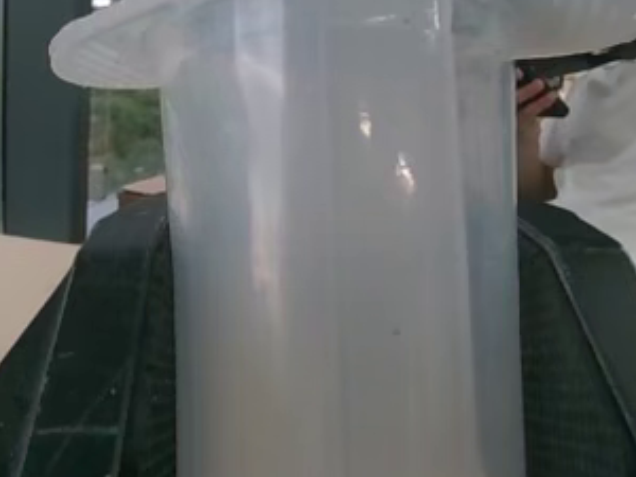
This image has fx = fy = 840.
Find the real distance, not the image one, between the spot at pixel column 210, row 289 and the syringe at column 346, row 293. Report lengths in inches.
Answer:
0.5
What is the distance between the spot at pixel column 124, row 34 and the spot at pixel column 287, row 179, measured point to point? Report lengths in inches.
Answer:
1.0
what is distance of the syringe at column 346, row 293 to the camera
Report lengths in inches.
Answer:
2.9
In this picture, how far from the camera is the spot at pixel column 124, row 34? Report lengths in inches.
Answer:
3.3
Checking: how far is the spot at pixel column 210, row 289 from my camera right now? Report lengths in inches.
Answer:
3.1
